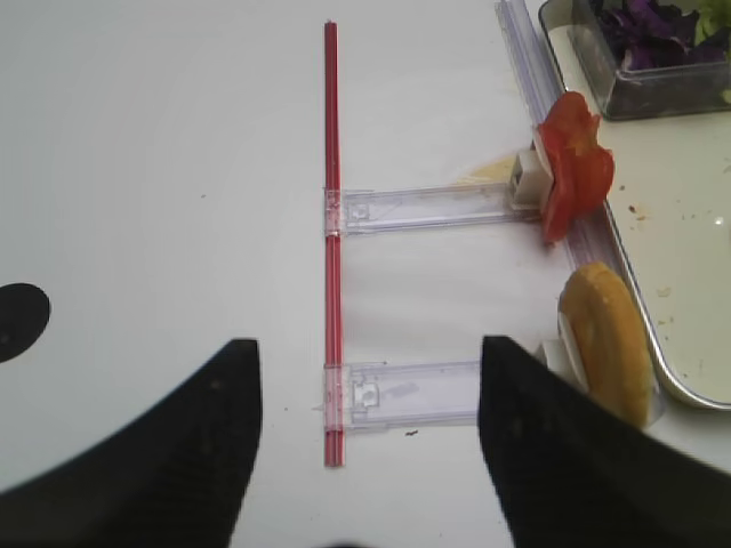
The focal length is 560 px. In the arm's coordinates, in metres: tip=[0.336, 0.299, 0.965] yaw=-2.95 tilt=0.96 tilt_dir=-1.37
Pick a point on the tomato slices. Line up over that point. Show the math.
Tomato slices: at (577, 166)
Where the gripper would land: (377, 520)
Gap right in the image ≈ 0.132 m
Gap up in the image ≈ 0.194 m
Image right, in the arm's axes = (cos(yaw), sin(yaw)) = (cos(-2.95), sin(-2.95)) = (-0.982, -0.190)
Image up, in the arm's axes = (-sin(yaw), cos(yaw)) = (0.190, -0.982)
Move = gap right · image right + gap up · image up = 0.132 · (-0.982, -0.190) + 0.194 · (0.190, -0.982) = (-0.093, -0.216) m
Target = tip + move = (0.336, 0.299) + (-0.093, -0.216) = (0.243, 0.083) m
Length of the move = √((-0.093)² + (-0.216)²) = 0.235 m
Lined up before the move (within 0.02 m)? 0.235 ≥ 0.02, so no
